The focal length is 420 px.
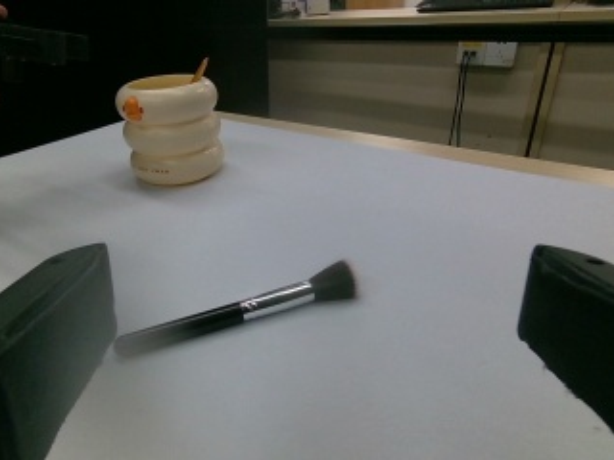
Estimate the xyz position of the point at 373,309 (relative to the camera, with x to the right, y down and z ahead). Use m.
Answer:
(0.040, 0.048, 0.257)

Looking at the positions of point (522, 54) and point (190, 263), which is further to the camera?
point (522, 54)

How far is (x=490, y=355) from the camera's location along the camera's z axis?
8.77 inches

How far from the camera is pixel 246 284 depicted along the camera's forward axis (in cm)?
28.1

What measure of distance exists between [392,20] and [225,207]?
1010 millimetres

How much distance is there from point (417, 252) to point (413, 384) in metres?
0.120

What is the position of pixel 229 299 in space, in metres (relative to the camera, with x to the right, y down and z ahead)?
(-0.050, 0.045, 0.267)

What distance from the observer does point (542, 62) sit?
1.308 metres

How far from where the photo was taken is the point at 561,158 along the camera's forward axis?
1.403m

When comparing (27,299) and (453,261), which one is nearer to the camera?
(27,299)

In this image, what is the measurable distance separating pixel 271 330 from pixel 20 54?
277 millimetres

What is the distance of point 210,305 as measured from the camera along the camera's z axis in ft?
0.861

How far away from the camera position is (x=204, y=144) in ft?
1.383

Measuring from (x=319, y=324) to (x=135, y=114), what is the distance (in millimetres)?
273

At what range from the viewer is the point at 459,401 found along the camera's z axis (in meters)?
0.199

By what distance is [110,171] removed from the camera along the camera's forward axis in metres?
0.473

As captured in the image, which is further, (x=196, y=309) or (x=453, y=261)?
(x=453, y=261)
